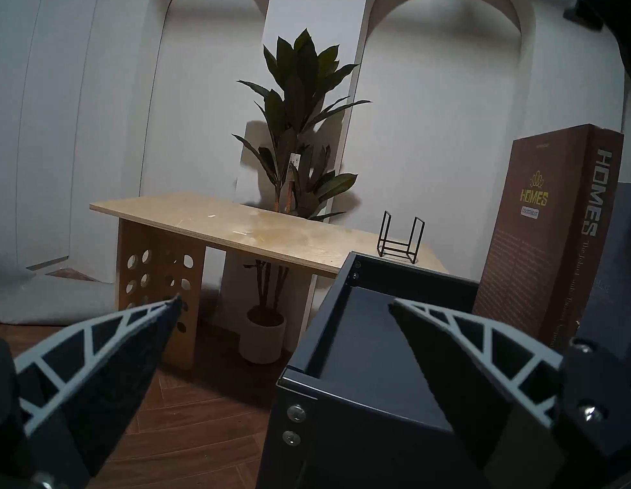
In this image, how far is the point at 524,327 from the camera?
0.975ft

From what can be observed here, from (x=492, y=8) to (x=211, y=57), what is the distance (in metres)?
1.566

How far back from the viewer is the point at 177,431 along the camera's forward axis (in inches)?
41.16

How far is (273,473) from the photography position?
206mm

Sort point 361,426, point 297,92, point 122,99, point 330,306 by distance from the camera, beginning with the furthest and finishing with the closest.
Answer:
point 122,99
point 297,92
point 330,306
point 361,426

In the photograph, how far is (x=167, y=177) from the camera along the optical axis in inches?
75.01

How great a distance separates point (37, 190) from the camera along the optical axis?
1596 millimetres

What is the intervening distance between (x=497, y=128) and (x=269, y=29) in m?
1.239

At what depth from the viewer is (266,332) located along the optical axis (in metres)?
1.497

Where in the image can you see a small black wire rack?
[400, 244]

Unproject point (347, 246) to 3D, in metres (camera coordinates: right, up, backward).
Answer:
(0.112, -0.010, -1.103)

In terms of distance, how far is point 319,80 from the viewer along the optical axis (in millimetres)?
1251

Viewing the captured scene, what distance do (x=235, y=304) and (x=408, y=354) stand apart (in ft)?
4.850

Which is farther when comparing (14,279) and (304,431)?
(14,279)

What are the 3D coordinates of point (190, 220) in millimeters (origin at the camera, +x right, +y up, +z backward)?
(-420, 77, -1021)

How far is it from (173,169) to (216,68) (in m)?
0.678

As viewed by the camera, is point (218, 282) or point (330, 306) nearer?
point (330, 306)

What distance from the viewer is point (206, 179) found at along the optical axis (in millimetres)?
1839
